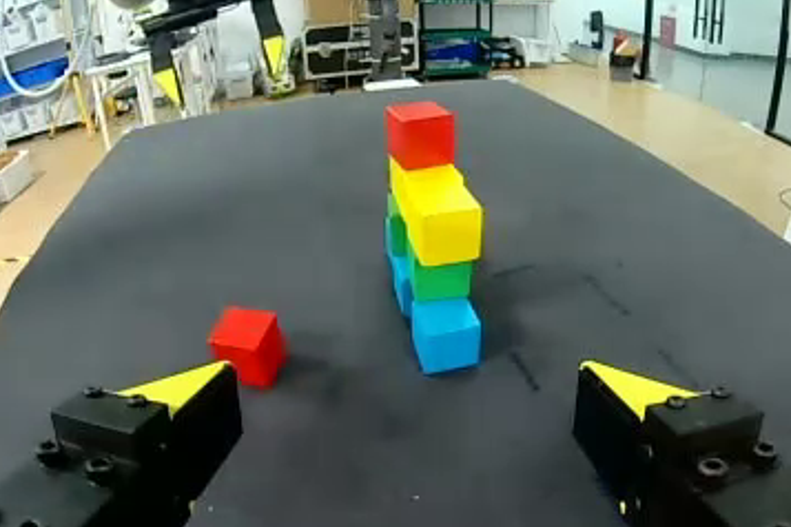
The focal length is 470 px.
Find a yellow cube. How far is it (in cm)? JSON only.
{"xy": [442, 215], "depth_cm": 21.9}
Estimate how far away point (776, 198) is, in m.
1.955
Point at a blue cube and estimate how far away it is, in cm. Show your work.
Location: (446, 331)
Opposite edges: (413, 336), (479, 336)
Size in the image = 479 - 413 = 66 px
Actual size ~ 3.4 cm
Depth = focal length * actual size / size in the image = 470 * 3.4 / 66 = 24.2 cm
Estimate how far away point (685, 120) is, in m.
3.026
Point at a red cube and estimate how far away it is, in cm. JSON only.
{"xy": [244, 337], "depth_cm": 22.3}
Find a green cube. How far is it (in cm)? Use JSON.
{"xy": [437, 282], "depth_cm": 24.4}
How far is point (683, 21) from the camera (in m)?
3.495
